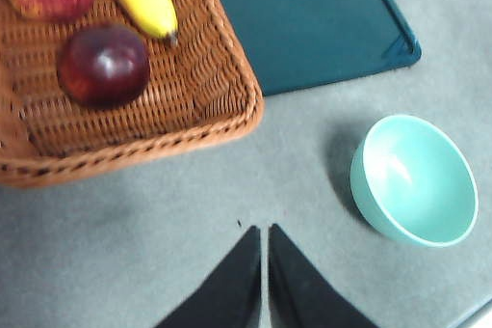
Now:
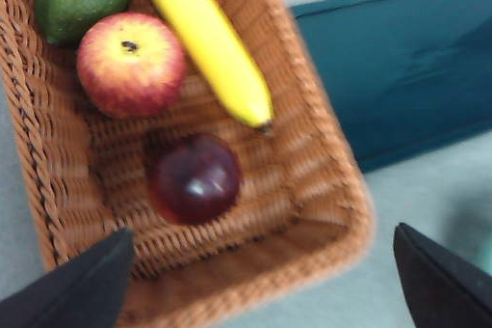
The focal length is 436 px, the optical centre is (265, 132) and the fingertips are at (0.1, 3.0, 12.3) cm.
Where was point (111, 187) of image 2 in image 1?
[20, 78]
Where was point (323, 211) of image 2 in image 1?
[222, 104]
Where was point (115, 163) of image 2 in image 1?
[26, 59]
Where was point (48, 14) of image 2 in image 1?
out of view
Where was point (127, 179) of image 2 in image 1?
[38, 74]
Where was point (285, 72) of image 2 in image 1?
out of view
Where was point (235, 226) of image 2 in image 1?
[143, 121]
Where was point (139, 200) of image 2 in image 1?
[48, 92]
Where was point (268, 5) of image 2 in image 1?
out of view
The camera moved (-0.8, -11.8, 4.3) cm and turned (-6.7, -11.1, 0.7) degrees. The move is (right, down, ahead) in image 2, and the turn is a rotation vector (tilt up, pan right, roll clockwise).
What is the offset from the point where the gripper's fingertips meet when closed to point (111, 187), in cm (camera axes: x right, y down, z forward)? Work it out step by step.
In image 1: (20, 78)
Lens distortion: small
Without the rotation = (20, 78) rotated by (6.7, 11.1, -0.7) degrees = (117, 34)
Shift in y = 34 − 187 = -153 px
Pixels from centre = 34 − 132 = -98 px
Depth = (focal length × move down − pixels from centre × move ahead) ÷ shift = (436 × (-11.8) − (-98) × 4.3) ÷ (-153) = (-5144.8 − (-421.4)) ÷ (-153) = -4723.4 ÷ (-153) = 30.9 cm
Right of the camera = (x − centre x) × depth ÷ focal length = (111 − 265) × 30.9 ÷ 436 = -10.9 cm
Down from the camera = (y − centre y) × depth ÷ focal length = (187 − 132) × 30.9 ÷ 436 = 3.9 cm
Offset = (right, down, depth) − fingertips = (-10.9, 3.9, 30.9) − (0.1, 3.0, 12.3) = (-11.0, 0.9, 18.6) cm
Between the fingers? no
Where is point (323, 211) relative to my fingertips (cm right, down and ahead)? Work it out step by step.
In image 1: (222, 104)
Lens distortion: small
Without the rotation = (222, 104) rotated by (6.7, 11.1, -0.7) degrees = (306, 52)
Shift in y = 52 − 211 = -159 px
Pixels from centre = 52 − 132 = -80 px
Depth = (focal length × move down − pixels from centre × move ahead) ÷ shift = (436 × (-11.8) − (-80) × 4.3) ÷ (-159) = (-5144.8 − (-344)) ÷ (-159) = -4800.8 ÷ (-159) = 30.2 cm
Right of the camera = (x − centre x) × depth ÷ focal length = (323 − 265) × 30.2 ÷ 436 = 4.0 cm
Down from the camera = (y − centre y) × depth ÷ focal length = (211 − 132) × 30.2 ÷ 436 = 5.5 cm
Offset = (right, down, depth) − fingertips = (4.0, 5.5, 30.2) − (0.1, 3.0, 12.3) = (3.9, 2.5, 17.9) cm
Between the fingers? no
